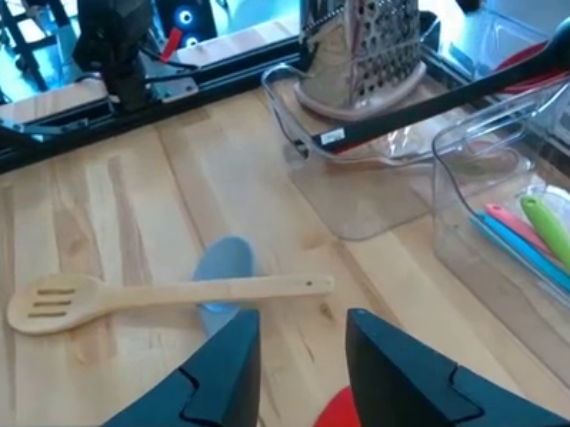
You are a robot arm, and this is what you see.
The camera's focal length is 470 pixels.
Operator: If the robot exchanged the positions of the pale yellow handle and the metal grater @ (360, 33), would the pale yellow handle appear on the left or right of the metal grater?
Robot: right
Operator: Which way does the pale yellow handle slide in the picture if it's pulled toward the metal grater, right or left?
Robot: right
